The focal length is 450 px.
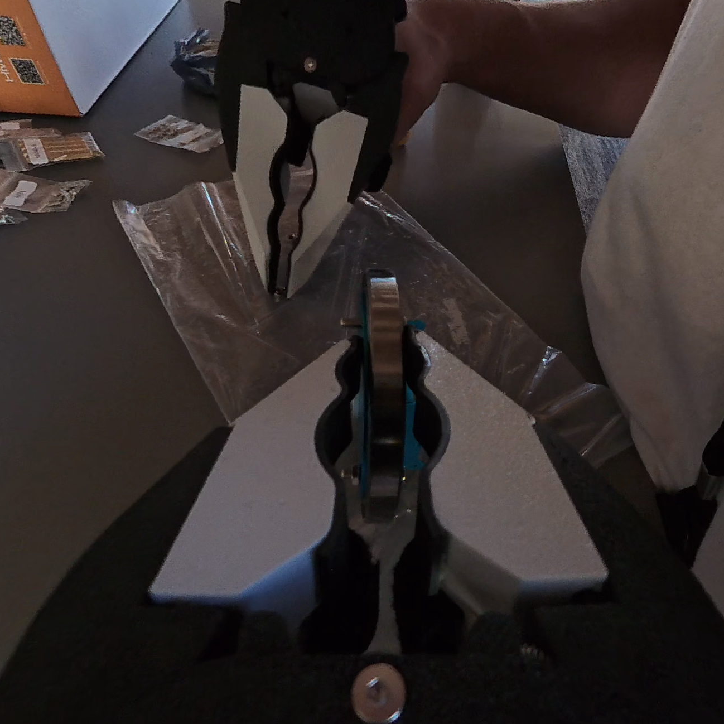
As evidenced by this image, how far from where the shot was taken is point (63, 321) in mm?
252

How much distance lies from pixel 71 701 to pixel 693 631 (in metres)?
0.078

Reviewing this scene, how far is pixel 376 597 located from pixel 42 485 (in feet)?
0.483

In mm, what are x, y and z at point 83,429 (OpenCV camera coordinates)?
(-127, 32, 213)

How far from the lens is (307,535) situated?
2.80 inches

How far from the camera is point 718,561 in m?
0.169

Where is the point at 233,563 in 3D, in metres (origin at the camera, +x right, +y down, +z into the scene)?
(-0.019, 0.030, 0.067)

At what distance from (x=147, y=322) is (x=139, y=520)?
20.0 cm

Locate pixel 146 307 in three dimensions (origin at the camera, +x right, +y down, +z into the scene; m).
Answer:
(-0.119, -0.030, 0.260)

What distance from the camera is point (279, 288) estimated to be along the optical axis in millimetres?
269

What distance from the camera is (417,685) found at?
0.160 ft

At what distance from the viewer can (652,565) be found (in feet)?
0.209

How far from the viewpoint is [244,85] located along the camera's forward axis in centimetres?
23.1

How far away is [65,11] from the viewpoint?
355mm

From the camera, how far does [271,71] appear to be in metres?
0.232

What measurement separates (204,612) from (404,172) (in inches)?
14.00
